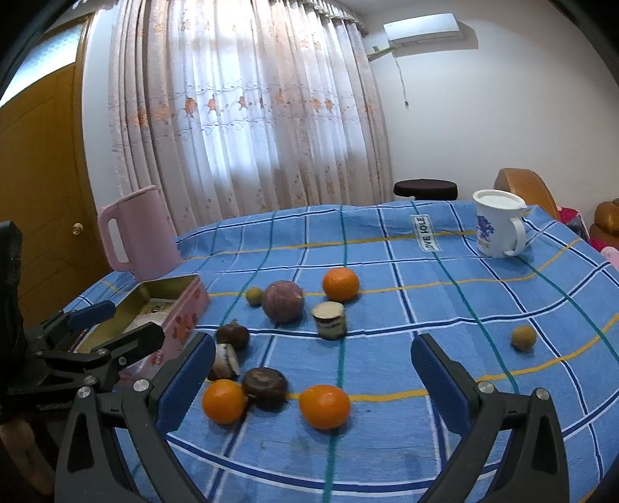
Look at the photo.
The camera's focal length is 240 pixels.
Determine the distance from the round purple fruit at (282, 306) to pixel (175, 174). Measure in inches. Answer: 42.4 inches
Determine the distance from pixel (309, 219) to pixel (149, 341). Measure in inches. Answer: 16.2 inches
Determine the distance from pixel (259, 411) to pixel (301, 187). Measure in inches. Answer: 58.2 inches
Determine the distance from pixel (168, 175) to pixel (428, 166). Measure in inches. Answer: 91.6 inches
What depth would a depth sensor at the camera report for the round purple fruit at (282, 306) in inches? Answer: 10.2 inches
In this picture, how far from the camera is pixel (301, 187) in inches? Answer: 59.1 inches
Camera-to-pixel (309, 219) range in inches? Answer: 19.3 inches
